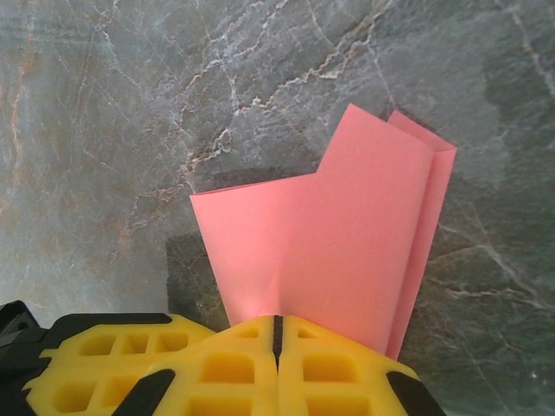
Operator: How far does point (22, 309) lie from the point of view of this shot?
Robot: 14.1 centimeters from the camera.
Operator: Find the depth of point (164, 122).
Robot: 11.3 centimeters or so.
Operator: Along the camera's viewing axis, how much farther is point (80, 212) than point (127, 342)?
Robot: 5.9 centimeters farther.
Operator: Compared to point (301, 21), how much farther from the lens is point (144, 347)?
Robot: Around 4.1 centimeters deeper.
